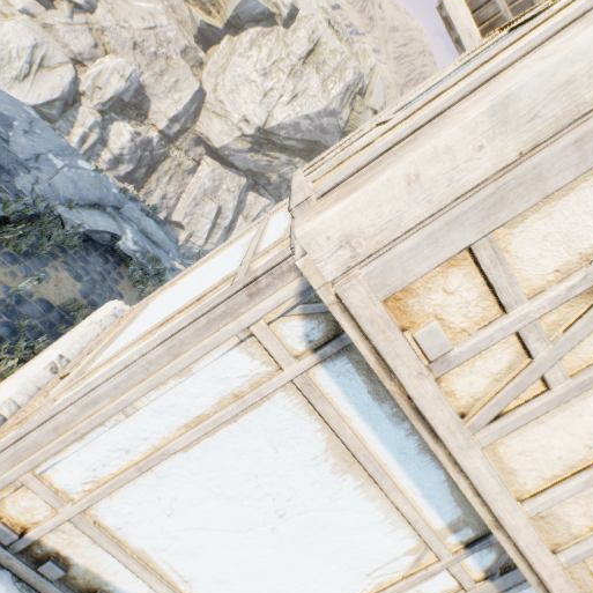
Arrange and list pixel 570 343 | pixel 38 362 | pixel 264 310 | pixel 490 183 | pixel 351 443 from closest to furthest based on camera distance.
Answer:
1. pixel 490 183
2. pixel 570 343
3. pixel 264 310
4. pixel 351 443
5. pixel 38 362

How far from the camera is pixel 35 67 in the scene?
20855mm

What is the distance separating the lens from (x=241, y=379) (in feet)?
7.56

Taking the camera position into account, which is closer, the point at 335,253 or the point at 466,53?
the point at 335,253

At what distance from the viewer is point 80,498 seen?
103 inches

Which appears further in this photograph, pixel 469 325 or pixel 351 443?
pixel 351 443

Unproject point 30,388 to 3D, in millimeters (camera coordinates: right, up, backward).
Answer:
(-2424, -825, -3589)

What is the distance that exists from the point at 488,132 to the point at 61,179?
7.91m

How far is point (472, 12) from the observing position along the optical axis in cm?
461

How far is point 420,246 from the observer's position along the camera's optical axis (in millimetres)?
1363

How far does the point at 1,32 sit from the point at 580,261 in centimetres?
2881

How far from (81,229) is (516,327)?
7417mm

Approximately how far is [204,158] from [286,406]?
31.9m

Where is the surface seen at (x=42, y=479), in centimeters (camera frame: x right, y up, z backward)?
(-161, -115, -254)

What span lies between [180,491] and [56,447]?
820 mm

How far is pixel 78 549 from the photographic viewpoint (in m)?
2.79

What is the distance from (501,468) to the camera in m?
1.81

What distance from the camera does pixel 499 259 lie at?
1395 mm

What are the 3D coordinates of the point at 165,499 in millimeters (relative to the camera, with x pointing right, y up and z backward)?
(-866, -1345, -2642)

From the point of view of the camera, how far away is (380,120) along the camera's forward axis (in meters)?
3.38

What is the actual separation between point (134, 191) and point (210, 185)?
6458mm

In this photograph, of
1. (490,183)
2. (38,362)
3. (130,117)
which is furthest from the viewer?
(130,117)
